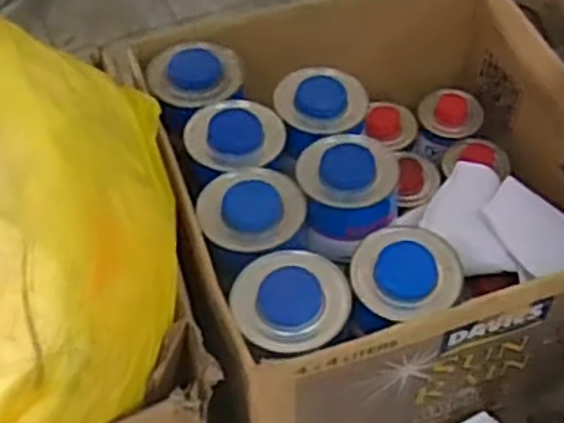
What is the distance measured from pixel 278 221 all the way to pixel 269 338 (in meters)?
0.10

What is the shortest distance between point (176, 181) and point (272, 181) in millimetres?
72

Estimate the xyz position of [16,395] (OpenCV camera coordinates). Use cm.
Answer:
(-13.5, 9.5, 45.0)

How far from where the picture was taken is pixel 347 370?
57.5 cm

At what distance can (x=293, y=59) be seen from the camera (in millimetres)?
858

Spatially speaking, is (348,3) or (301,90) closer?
(301,90)

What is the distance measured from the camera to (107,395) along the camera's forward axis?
512 mm

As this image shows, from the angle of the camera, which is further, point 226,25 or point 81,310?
point 226,25

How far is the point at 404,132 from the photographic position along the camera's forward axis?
2.865ft

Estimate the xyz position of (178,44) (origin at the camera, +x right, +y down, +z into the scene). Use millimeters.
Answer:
(-93, -153, 778)

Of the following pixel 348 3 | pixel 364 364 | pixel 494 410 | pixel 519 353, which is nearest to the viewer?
pixel 364 364

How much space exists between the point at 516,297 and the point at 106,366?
29.1cm

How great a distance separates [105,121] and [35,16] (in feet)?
5.62

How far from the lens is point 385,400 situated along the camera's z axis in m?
0.64

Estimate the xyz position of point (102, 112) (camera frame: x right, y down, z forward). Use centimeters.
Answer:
(-12.4, -7.0, 60.2)

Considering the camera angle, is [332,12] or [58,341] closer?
[58,341]

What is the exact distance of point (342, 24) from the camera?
33.37 inches

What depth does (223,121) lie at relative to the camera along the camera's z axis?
0.69 m

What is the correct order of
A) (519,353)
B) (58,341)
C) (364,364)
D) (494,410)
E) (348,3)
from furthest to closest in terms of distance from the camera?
(348,3) > (494,410) > (519,353) > (364,364) > (58,341)

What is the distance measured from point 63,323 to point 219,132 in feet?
0.90

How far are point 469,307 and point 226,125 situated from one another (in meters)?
0.25

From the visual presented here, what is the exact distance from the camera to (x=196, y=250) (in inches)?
24.00

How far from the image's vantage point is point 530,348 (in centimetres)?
67.2
